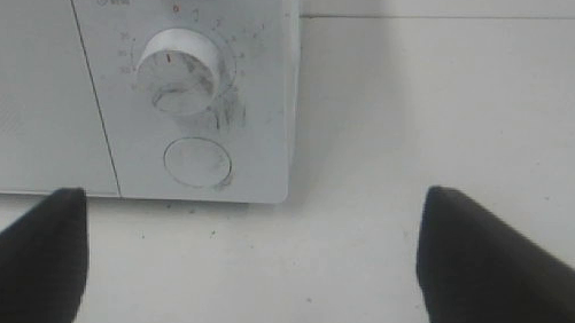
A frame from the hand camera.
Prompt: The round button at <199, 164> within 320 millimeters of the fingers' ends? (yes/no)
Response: Yes

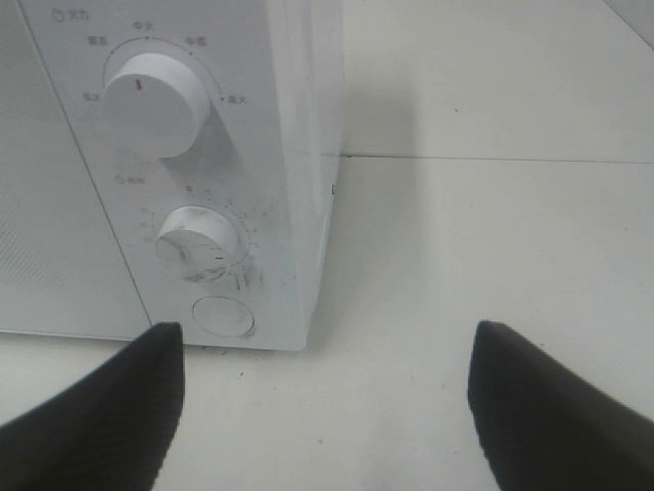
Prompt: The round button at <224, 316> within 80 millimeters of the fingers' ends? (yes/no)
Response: No

